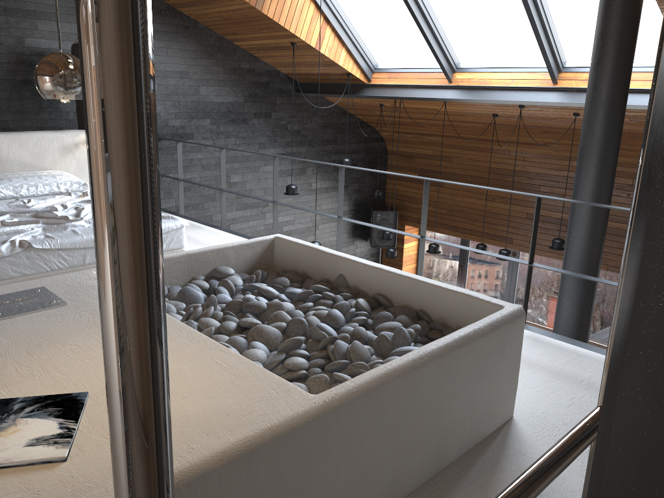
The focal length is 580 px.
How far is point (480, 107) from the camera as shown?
7.40 m

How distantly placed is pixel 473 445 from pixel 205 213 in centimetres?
611

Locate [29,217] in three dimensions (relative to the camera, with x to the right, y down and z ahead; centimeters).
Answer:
(-210, -21, 399)

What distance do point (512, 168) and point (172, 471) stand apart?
30.1 ft

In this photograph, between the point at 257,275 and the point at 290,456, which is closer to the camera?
the point at 290,456

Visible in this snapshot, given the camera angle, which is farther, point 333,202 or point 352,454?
point 333,202

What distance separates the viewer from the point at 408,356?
2.17 m

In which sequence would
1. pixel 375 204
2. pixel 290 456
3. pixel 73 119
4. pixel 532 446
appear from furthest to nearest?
pixel 375 204 > pixel 73 119 > pixel 532 446 > pixel 290 456

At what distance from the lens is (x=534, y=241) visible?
3.97 m

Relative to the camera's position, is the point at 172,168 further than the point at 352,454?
Yes

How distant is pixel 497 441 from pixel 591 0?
4.33 m

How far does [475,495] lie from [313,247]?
1818 millimetres

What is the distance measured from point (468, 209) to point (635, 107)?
415 cm

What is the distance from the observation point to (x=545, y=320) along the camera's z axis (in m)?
9.40

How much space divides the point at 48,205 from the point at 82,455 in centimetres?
336

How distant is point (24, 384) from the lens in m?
1.88

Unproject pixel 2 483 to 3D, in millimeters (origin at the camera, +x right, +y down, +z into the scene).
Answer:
(-809, 579, 1414)

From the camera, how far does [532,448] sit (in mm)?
2613

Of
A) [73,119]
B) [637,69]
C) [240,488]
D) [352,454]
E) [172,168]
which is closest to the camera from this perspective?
[240,488]

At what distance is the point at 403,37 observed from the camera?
22.9 feet

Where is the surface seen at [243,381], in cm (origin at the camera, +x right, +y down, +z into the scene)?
(-30, 45, 195)

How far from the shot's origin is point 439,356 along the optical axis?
2233 mm

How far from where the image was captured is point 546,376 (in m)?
3.29
